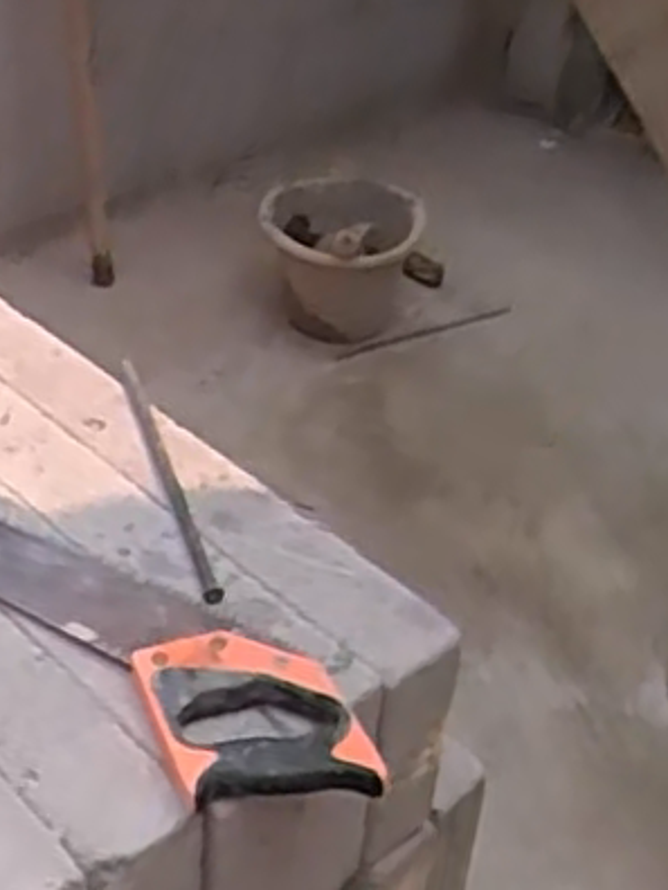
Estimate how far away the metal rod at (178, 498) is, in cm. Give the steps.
Edges: (121, 360), (217, 604)
True size ≈ 19.8 cm
Size in the image = √((217 - 121)² + (604 - 360)²) = 262 px
Focal length ≈ 1310 px
Distance = focal length · true size / size in the image = 1310 · 19.8 / 262 = 99.0 cm
